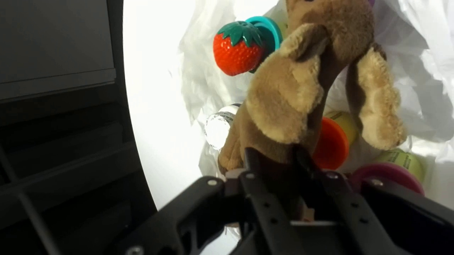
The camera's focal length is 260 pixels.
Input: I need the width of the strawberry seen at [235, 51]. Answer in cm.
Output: 4.1
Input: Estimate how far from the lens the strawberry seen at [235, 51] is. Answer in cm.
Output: 21.0
